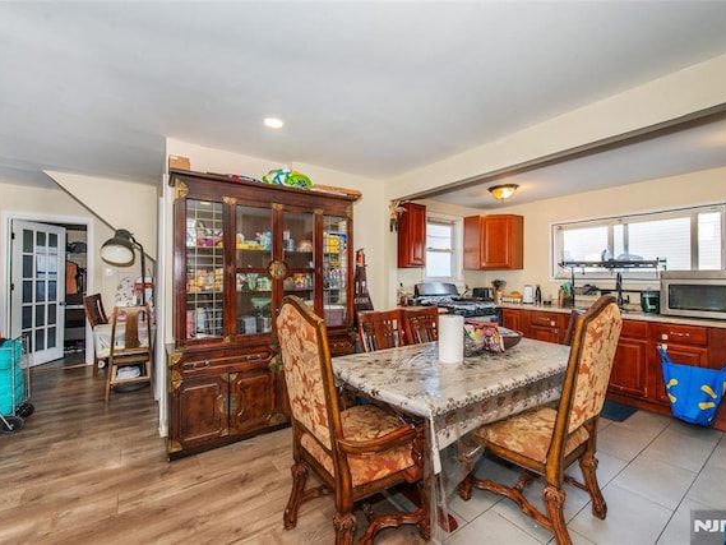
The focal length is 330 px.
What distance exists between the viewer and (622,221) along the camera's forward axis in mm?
3992

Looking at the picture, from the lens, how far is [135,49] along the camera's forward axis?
5.43 feet

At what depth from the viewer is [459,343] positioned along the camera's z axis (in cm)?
186

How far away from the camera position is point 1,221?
4133 millimetres

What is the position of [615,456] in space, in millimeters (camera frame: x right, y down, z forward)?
(1812, 1316, 2374)

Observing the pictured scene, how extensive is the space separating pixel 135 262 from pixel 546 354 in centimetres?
535

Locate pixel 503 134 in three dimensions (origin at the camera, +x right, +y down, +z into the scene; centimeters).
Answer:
(112, -110, 263)

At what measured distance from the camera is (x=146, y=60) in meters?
1.75

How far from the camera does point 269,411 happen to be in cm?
270

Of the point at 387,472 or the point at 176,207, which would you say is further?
the point at 176,207

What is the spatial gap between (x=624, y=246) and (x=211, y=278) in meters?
4.57

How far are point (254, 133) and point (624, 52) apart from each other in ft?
7.81

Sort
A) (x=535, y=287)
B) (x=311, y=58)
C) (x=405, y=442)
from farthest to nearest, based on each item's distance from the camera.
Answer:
(x=535, y=287) → (x=311, y=58) → (x=405, y=442)

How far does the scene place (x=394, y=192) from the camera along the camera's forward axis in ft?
12.5

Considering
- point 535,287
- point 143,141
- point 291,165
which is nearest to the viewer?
point 143,141

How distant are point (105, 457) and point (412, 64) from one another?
328cm

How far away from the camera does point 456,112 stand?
7.50 ft

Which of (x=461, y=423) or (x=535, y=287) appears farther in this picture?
(x=535, y=287)

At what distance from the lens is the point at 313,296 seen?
301 centimetres

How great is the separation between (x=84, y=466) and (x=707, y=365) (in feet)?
16.0

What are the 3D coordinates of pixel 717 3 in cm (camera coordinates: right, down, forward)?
(145, -110, 135)

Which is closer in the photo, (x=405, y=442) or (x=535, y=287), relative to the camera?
(x=405, y=442)

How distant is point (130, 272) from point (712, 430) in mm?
6816
